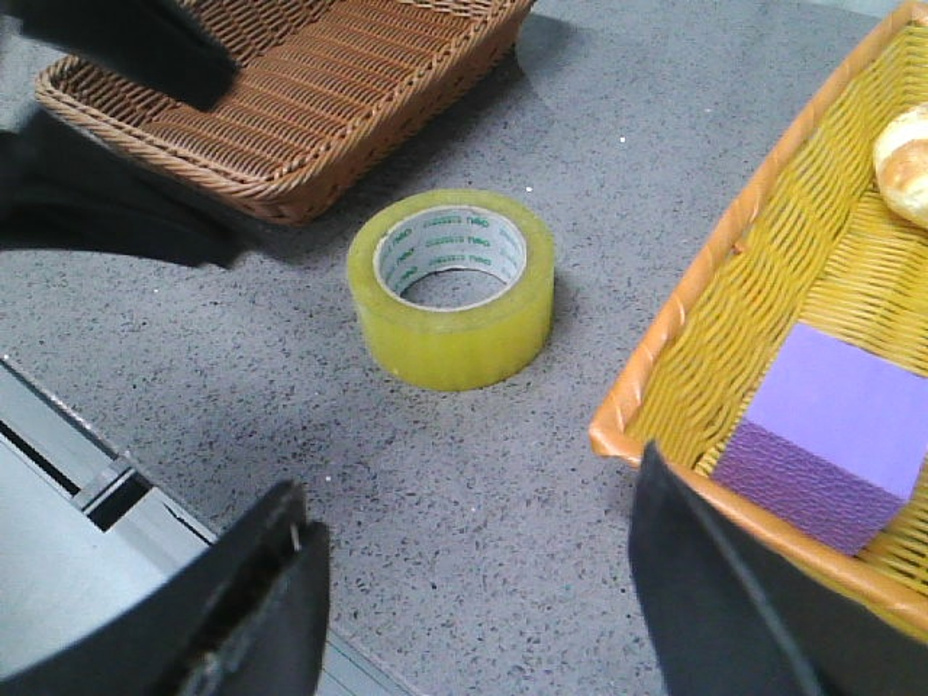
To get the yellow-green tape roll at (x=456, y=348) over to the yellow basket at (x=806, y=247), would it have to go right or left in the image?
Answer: right
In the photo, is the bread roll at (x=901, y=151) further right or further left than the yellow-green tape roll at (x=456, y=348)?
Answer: right
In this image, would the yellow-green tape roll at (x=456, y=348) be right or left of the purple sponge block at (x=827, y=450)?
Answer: left
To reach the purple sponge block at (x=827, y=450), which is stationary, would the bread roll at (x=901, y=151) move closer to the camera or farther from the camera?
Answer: closer
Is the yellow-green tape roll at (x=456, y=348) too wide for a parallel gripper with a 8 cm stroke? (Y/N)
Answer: Y
